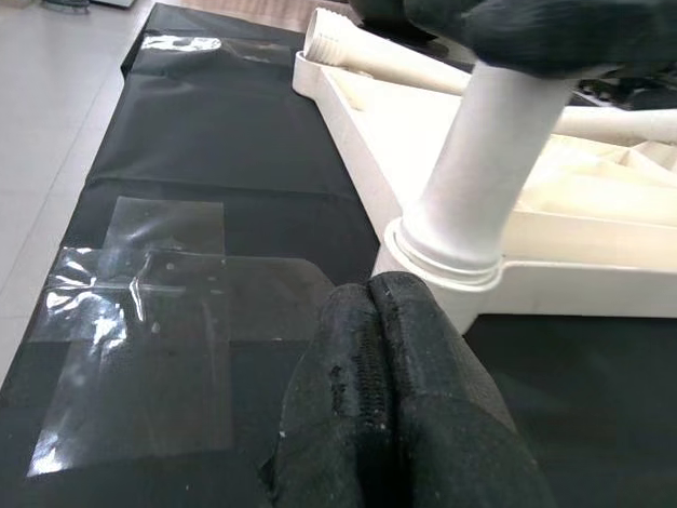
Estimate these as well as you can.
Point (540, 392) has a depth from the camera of 21.0 cm.
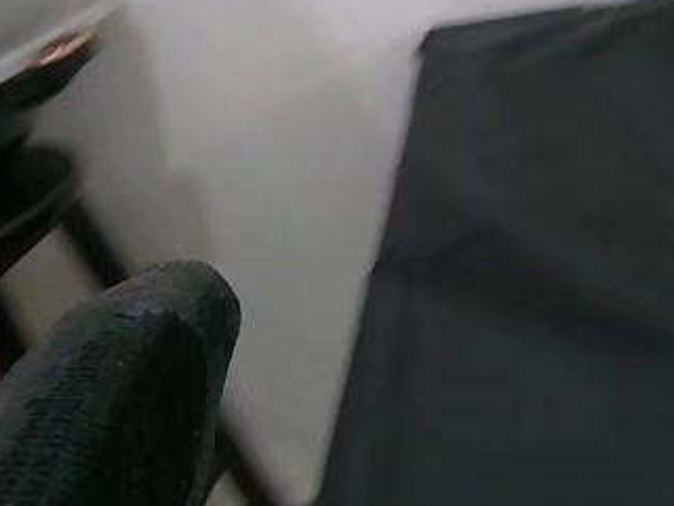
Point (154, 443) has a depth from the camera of 7.9 cm.
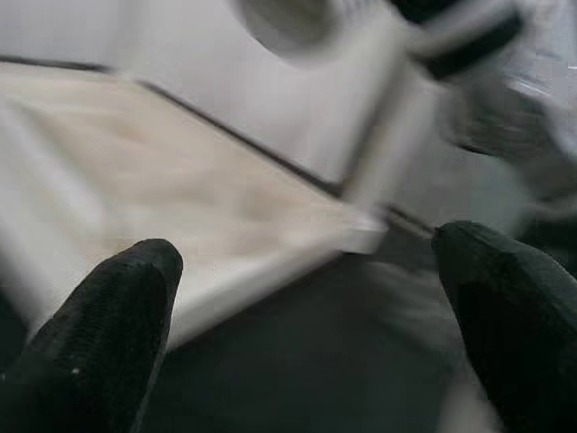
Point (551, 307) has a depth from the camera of 6.3 cm.
